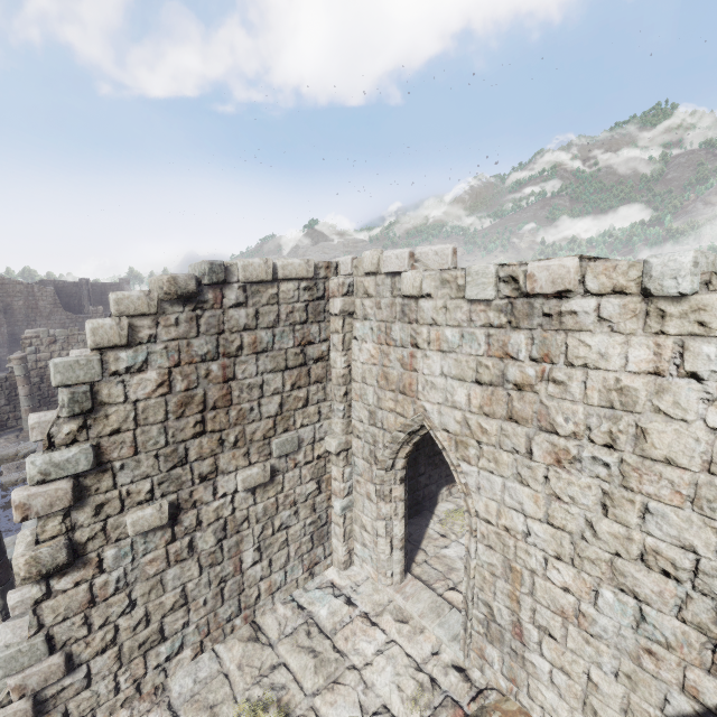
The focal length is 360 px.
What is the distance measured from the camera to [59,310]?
44188 mm

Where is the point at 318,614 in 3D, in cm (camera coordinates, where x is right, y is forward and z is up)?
(-79, 712, -509)

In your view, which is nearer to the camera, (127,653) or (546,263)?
(546,263)

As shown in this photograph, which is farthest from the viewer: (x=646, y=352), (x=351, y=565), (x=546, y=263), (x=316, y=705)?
(x=351, y=565)

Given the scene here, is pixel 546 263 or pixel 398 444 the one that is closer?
pixel 546 263

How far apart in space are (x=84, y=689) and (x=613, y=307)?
883 centimetres

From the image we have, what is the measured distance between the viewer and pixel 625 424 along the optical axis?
3.81m

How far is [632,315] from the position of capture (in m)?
3.68

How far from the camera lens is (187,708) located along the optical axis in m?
5.66

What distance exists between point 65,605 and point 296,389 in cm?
455

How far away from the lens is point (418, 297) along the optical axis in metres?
5.78

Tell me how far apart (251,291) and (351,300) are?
1902 millimetres

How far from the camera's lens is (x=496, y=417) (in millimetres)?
4953

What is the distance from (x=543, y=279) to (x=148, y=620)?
306 inches

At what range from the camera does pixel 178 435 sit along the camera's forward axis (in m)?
5.78

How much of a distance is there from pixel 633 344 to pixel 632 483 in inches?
58.7

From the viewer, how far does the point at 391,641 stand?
6.54 meters

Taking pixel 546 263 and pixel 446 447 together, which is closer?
pixel 546 263

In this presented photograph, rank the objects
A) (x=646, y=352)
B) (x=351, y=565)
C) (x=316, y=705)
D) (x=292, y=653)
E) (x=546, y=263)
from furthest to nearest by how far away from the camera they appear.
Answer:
(x=351, y=565), (x=292, y=653), (x=316, y=705), (x=546, y=263), (x=646, y=352)

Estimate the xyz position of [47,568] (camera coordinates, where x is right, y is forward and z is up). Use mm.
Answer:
(-4177, 4816, -2822)

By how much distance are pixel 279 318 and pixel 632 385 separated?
5.26m

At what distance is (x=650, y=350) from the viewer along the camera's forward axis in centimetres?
360

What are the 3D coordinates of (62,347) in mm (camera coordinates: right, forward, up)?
(-16518, 19984, 593)
